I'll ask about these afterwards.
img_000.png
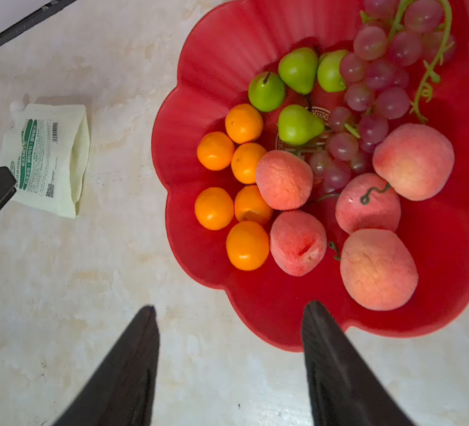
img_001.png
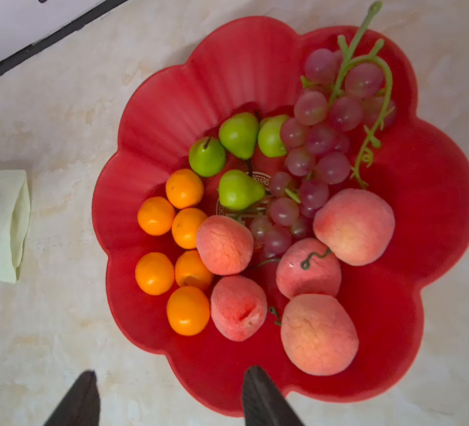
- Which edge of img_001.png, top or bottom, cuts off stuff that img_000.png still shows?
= bottom
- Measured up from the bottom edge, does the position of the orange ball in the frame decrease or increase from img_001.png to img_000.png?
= increase
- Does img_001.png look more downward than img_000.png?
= no
